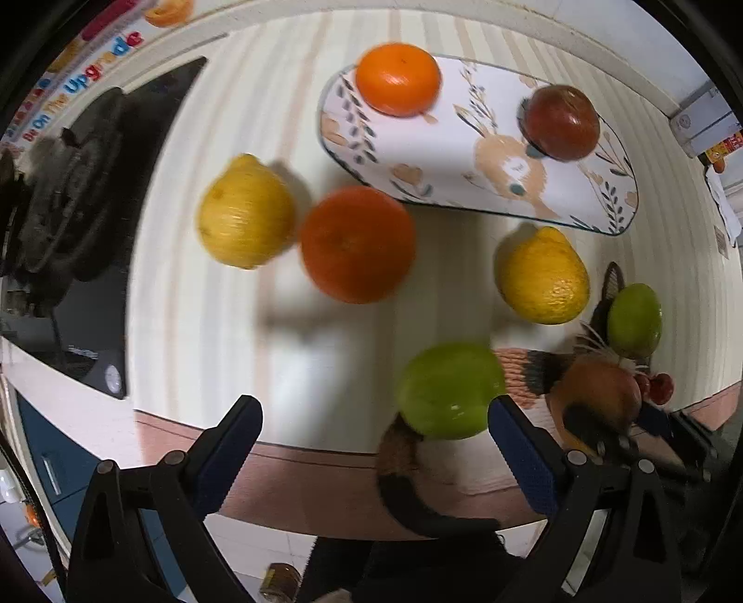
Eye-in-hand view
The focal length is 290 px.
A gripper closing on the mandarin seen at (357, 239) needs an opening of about 5.9 cm.
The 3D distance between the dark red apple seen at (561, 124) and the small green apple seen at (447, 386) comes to 19.3 cm.
